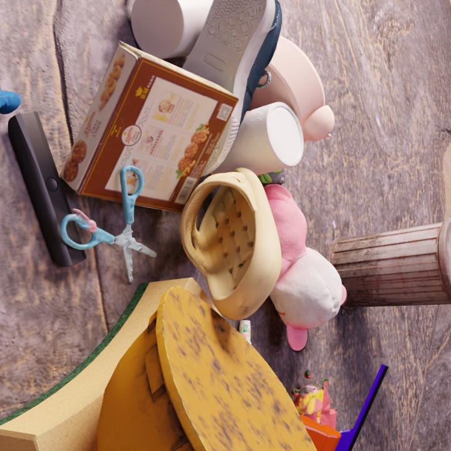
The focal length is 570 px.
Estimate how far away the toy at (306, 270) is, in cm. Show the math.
Edge pixels: (265, 185), (320, 325)
Physical span parallel to the image plane ≈ 20.4 cm
Span in the image = √((320 - 265)² + (325 - 185)²) = 150 px
Distance from the camera = focal length × physical span / span in the image = 570 × 20.4 / 150 = 77.5 cm
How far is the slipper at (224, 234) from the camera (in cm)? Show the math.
Edge pixels: (211, 175), (252, 314)
Physical span parallel to the image plane ≈ 15.1 cm
Span in the image = √((252 - 211)² + (314 - 175)²) = 145 px
Distance from the camera = focal length × physical span / span in the image = 570 × 15.1 / 145 = 59.4 cm
